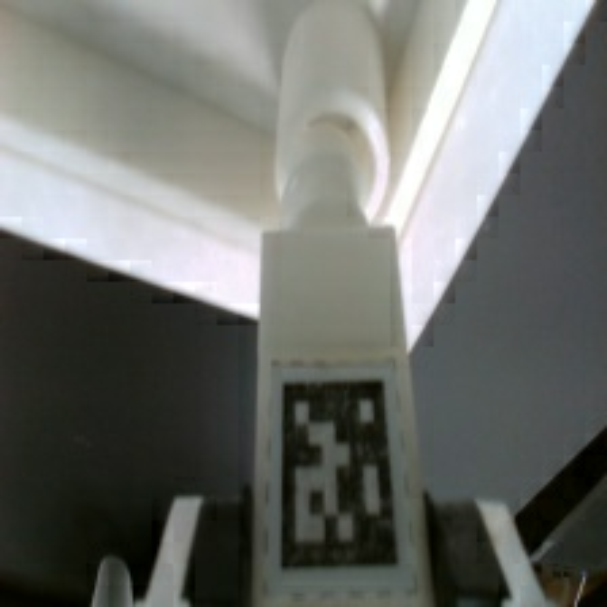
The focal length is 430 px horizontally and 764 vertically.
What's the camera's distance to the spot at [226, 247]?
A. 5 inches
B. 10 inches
A
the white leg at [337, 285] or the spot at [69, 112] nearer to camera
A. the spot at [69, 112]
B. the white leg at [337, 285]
B
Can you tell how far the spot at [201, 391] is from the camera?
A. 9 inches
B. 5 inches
A
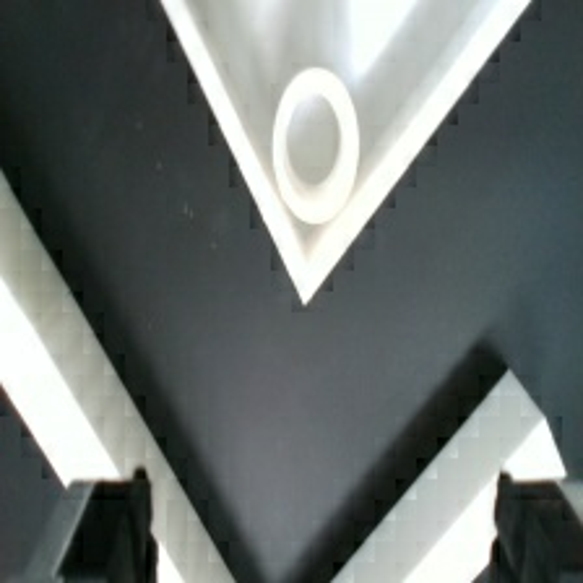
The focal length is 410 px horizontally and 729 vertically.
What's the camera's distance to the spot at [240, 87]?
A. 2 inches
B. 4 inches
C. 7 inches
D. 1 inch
C
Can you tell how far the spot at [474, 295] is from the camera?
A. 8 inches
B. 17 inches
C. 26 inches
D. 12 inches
A
